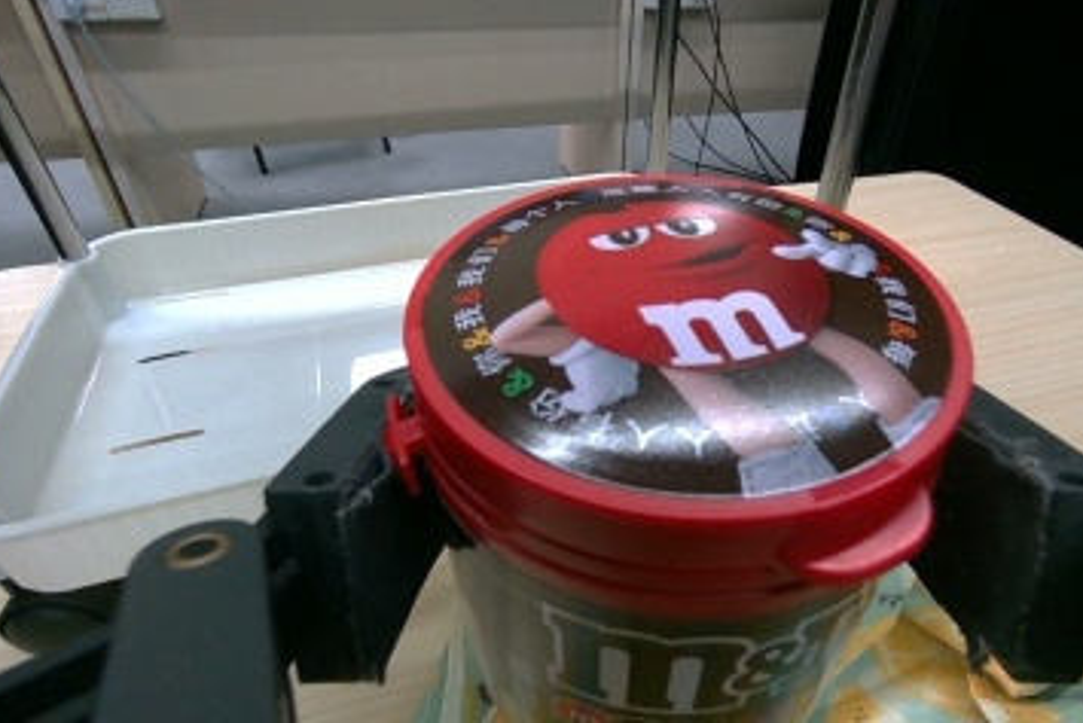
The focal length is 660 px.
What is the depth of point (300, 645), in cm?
7.1
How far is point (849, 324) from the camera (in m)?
0.075
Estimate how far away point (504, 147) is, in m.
2.537
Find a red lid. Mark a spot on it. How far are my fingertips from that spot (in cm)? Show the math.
Where the fingertips would meet: pixel (663, 401), depth ~ 11.4 cm
Red lid: pixel (690, 349), depth ~ 7.1 cm
Ahead = object depth - fingertip depth = 7.1 - 11.4 = -4.3 cm
Right of the fingertips ~ -0.1 cm
Down from the fingertips ~ -0.8 cm
Straight-line distance = sqrt(ahead**2 + right**2 + down**2) = sqrt((-4.3)**2 + (-0.1)**2 + (-0.8)**2) = 4.4 cm
